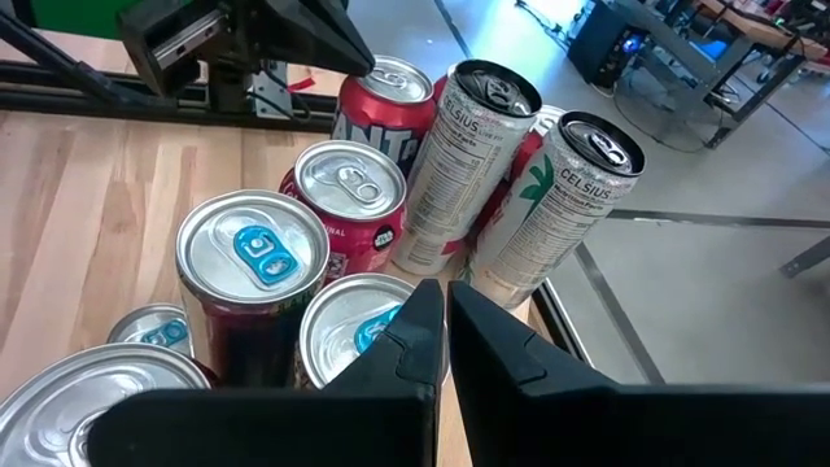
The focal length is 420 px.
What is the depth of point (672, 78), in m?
3.136
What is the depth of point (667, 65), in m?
3.180
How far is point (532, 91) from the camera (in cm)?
25.0
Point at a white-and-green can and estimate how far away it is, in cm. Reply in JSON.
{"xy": [580, 174], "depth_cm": 22.2}
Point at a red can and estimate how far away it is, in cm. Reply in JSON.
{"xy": [384, 99], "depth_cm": 24.9}
